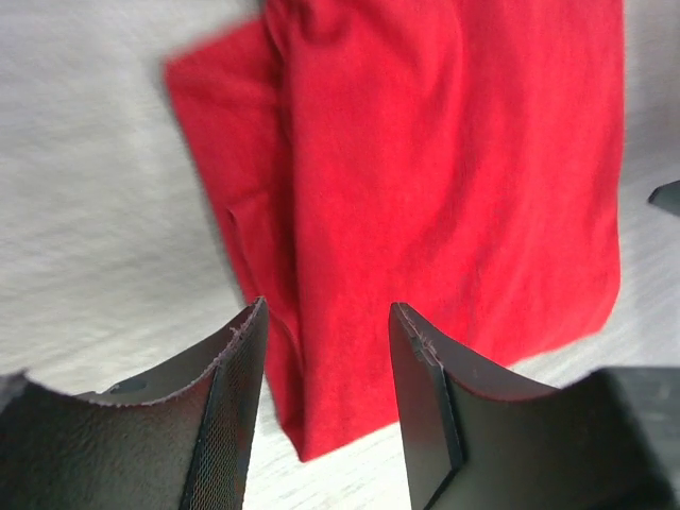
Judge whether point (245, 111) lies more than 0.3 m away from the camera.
No

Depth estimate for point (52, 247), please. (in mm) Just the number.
158

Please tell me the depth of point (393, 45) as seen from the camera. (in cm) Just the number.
19.3

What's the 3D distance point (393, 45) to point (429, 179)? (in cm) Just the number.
6.6

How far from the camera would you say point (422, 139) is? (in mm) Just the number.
212

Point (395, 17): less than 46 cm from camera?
Yes

